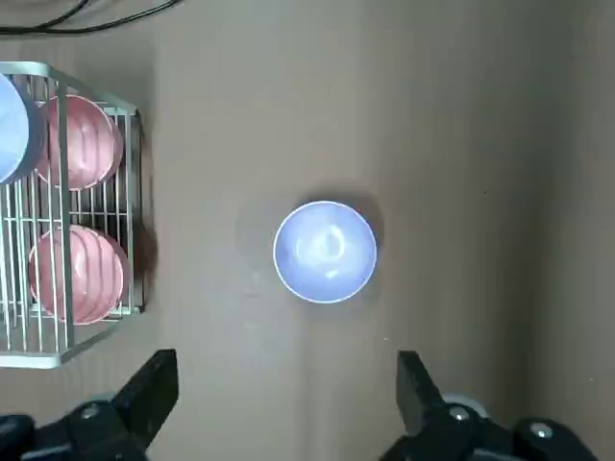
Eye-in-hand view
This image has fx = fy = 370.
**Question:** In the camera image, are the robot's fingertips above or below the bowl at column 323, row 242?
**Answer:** below

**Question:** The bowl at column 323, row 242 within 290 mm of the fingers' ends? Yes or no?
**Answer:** no

